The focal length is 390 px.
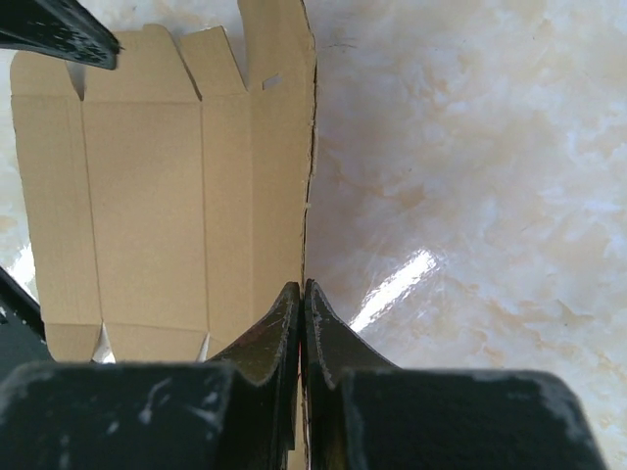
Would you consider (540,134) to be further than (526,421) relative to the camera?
Yes

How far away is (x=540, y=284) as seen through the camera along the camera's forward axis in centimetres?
26.4

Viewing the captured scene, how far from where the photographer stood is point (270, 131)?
10.45 inches

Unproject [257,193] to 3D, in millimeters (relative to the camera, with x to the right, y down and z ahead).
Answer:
(-41, -33, 282)

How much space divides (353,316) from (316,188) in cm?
9.8

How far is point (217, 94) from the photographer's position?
27.0cm

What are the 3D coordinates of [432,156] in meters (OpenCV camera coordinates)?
(0.081, -0.056, 0.259)

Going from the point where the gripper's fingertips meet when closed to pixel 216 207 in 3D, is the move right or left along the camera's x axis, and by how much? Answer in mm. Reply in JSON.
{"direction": "left", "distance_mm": 69}

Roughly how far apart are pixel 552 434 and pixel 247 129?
0.883ft

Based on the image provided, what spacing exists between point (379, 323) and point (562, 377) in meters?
0.136

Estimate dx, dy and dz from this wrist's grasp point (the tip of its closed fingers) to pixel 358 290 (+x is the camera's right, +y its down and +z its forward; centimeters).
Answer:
(3.6, 1.8, 13.1)

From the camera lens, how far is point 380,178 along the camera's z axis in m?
0.266

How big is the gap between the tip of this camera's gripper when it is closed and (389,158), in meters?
0.147

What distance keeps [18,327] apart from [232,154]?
0.236 metres

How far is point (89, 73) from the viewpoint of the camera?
271 mm

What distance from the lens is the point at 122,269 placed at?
0.303 meters

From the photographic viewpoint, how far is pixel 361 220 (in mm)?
272

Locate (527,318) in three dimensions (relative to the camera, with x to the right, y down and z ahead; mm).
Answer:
(151, 57, 269)

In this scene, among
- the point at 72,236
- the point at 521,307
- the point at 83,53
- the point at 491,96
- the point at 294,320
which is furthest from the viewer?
the point at 72,236

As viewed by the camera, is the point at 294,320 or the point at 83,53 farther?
the point at 83,53

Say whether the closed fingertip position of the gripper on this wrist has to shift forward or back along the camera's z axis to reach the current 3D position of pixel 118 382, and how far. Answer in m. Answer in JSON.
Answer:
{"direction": "back", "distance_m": 0.116}

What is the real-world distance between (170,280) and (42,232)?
10.9 cm

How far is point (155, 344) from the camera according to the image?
31.5 cm

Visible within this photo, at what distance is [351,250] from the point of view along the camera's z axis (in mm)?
276

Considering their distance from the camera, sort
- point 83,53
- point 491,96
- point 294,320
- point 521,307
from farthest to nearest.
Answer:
point 521,307 → point 491,96 → point 83,53 → point 294,320

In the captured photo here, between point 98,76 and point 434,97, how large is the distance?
0.235 metres

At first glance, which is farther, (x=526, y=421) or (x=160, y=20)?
(x=160, y=20)
